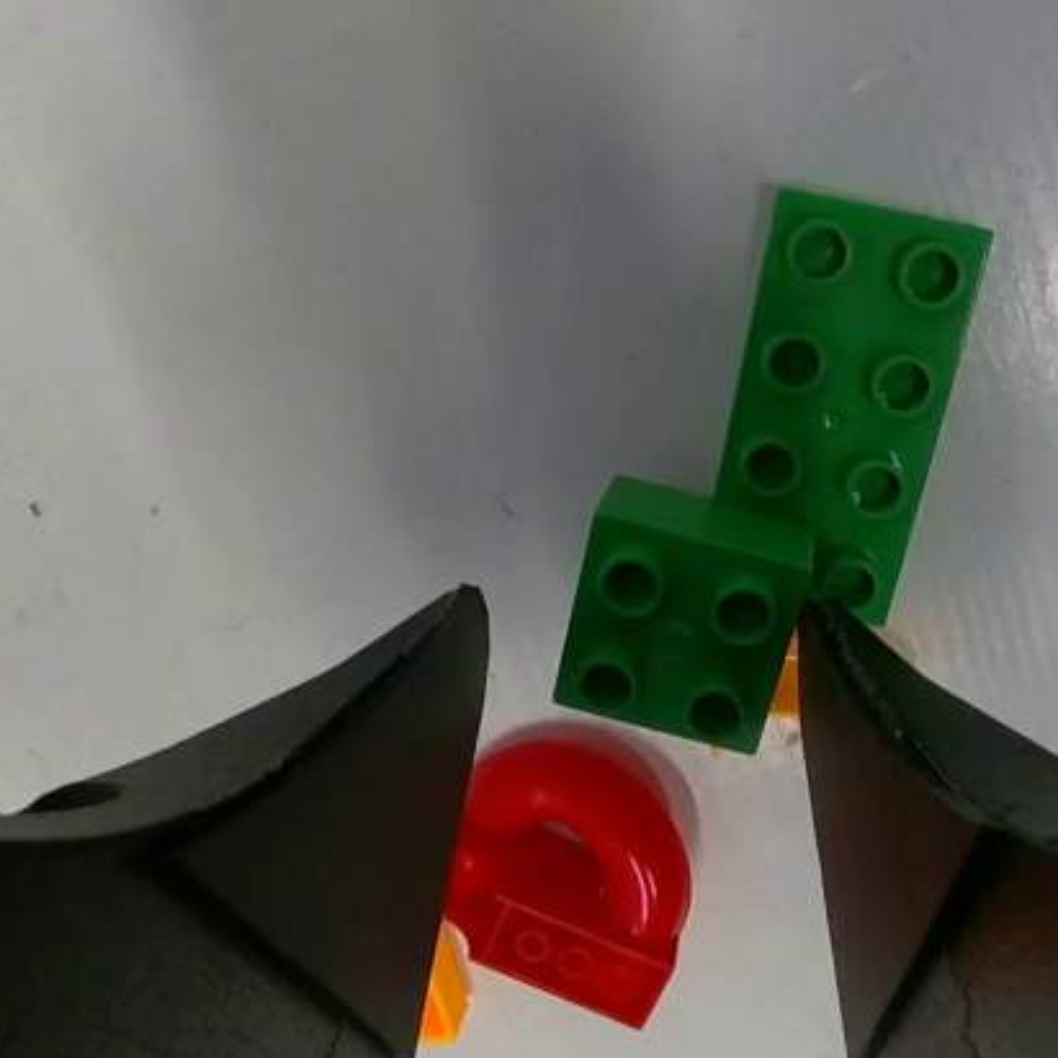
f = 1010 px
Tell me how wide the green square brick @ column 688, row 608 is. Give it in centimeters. about 3 cm
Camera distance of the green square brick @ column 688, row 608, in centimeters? about 15 cm
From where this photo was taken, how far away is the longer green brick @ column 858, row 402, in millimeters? about 153 mm
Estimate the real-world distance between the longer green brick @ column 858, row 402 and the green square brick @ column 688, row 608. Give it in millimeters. about 40 mm
